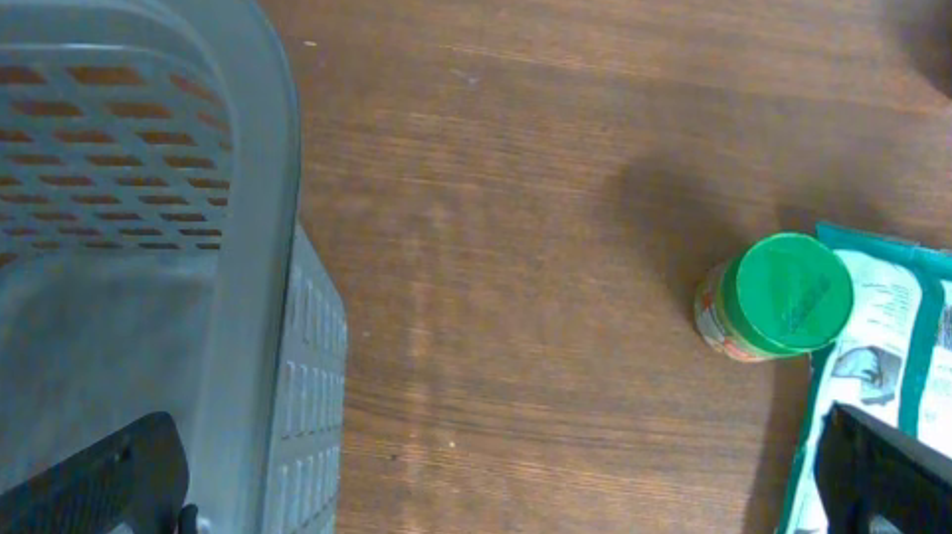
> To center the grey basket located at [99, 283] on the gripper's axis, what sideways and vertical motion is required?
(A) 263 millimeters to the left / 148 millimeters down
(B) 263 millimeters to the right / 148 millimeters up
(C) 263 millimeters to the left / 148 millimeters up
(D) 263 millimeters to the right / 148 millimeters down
A
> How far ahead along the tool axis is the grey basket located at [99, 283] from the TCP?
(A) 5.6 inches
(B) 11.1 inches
B
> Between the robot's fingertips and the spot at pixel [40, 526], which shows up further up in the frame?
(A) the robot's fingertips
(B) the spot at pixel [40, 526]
A
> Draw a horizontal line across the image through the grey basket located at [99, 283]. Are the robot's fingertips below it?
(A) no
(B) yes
B
